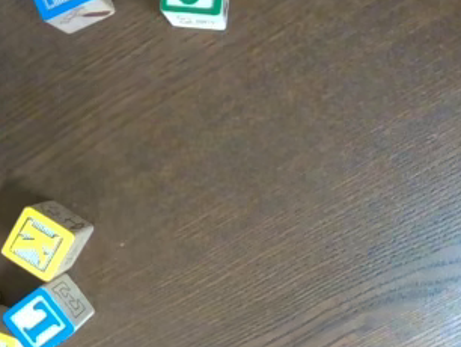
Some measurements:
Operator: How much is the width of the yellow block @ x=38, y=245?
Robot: It measures about 30 millimeters.
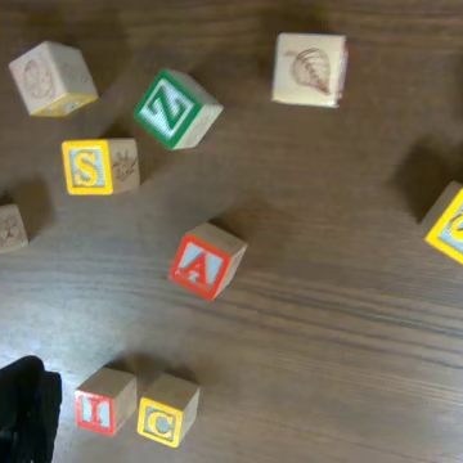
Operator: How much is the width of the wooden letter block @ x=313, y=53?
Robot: It measures about 33 millimeters.
